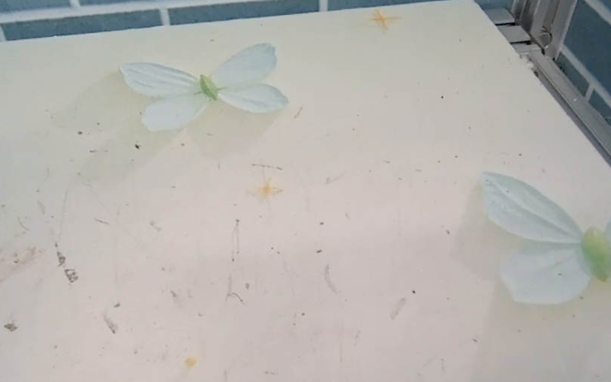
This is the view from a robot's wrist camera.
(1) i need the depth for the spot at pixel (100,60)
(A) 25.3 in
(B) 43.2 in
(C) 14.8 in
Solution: (C) 14.8 in
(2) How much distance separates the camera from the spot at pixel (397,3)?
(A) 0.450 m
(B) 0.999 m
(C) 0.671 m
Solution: (A) 0.450 m
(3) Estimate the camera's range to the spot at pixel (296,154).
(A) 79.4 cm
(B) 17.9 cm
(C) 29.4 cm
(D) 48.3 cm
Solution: (C) 29.4 cm
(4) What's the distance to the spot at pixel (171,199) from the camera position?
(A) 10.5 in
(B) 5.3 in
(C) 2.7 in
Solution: (A) 10.5 in
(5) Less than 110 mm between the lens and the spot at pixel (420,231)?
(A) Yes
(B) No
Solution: (B) No
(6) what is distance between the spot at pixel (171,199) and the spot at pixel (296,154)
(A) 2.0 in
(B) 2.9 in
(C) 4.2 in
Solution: (B) 2.9 in
